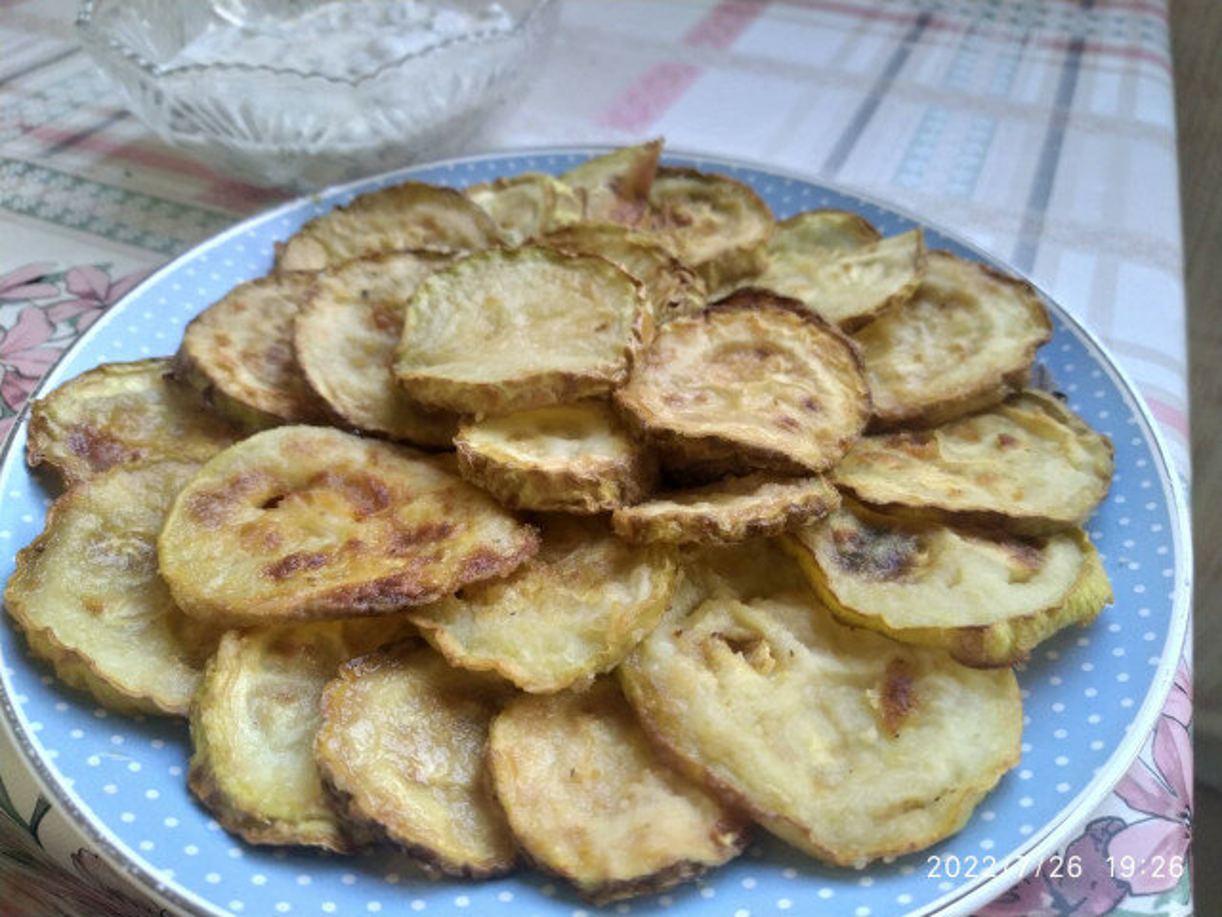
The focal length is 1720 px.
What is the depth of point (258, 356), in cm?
42.5
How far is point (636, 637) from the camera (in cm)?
34.7
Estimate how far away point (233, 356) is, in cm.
42.0
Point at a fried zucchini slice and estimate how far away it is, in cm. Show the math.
Location: (821, 721)
Edges: (634, 652), (993, 782)
Size in the image = √((993 - 634)² + (782 - 652)²) = 382 px
True size ≈ 7.6 cm
Distance from the camera = focal length × true size / size in the image = 1720 × 7.6 / 382 = 34.2 cm
